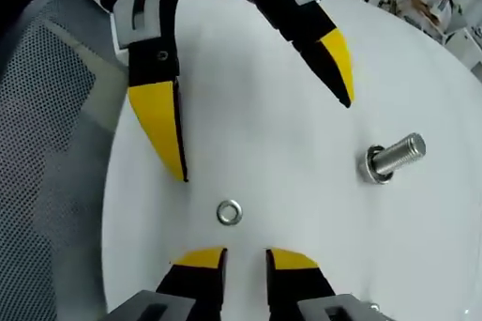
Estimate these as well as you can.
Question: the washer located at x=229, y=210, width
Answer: 0.7 in.

